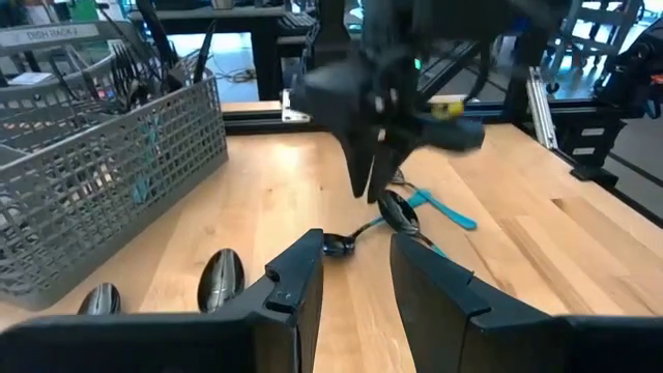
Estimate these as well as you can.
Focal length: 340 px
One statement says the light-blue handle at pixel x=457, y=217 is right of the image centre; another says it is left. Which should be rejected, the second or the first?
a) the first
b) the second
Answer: b)
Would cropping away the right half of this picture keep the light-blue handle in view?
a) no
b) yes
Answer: a)
